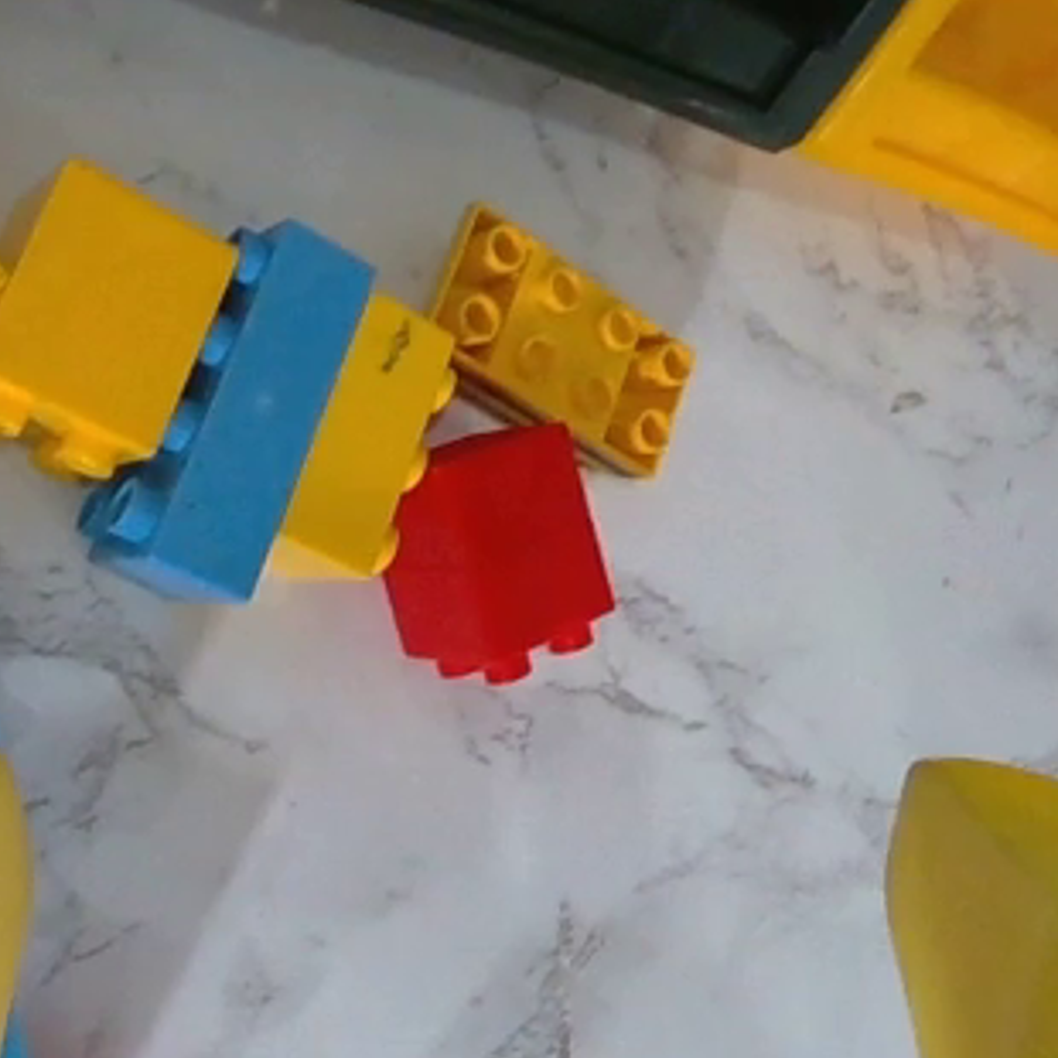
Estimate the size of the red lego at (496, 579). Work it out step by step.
Physical size ≈ 4.6 cm
Opposite edges: (459, 441), (523, 678)
Size in the image = √((523 − 459)² + (678 − 441)²) = 245 px
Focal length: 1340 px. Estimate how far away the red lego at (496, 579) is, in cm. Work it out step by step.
Distance = focal length × physical size ÷ size in the image = 1340 × 4.6 ÷ 245 = 25.2 cm
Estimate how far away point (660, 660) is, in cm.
30.5
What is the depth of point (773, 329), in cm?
33.6
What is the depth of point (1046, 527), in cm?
39.1
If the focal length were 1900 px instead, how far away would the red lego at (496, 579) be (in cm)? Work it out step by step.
Distance = focal length × physical size ÷ size in the image = 1900 × 4.6 ÷ 245 = 35.7 cm
